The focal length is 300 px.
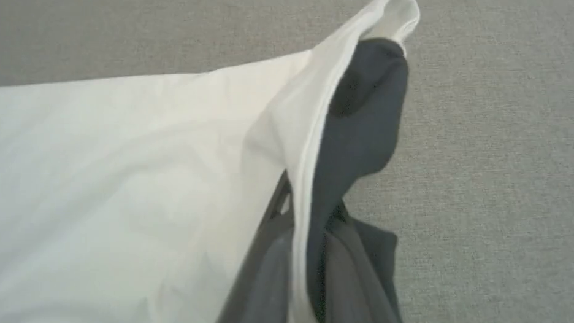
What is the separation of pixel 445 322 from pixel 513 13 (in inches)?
9.51

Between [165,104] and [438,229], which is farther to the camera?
[165,104]

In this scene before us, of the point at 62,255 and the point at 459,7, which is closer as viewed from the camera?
the point at 62,255

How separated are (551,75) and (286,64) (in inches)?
7.68

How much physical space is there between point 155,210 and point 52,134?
10.4 cm

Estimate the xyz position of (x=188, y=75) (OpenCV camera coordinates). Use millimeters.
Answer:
(-73, -64, 222)

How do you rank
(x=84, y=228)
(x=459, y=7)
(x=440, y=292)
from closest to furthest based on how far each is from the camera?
(x=440, y=292), (x=84, y=228), (x=459, y=7)

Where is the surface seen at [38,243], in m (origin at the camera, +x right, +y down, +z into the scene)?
(-0.155, 0.051, 0.189)

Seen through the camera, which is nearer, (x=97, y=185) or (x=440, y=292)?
(x=440, y=292)

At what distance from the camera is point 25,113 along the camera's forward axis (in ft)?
0.75

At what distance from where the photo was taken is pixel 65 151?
8.28 inches

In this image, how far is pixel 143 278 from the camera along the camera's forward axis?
0.18 metres

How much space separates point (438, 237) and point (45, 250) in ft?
0.78

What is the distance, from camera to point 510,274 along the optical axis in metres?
0.16

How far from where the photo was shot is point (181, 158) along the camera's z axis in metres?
0.20

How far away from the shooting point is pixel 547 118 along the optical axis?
0.20m

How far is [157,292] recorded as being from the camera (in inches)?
6.96

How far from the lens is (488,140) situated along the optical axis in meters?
0.19

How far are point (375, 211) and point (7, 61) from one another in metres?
0.33

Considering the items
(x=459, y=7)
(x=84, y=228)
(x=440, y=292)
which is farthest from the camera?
(x=459, y=7)

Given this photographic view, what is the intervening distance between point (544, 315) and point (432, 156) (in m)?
0.10

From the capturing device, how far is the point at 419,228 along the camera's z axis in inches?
6.80

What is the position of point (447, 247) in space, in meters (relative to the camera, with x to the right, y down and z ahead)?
(0.091, 0.049, 0.169)
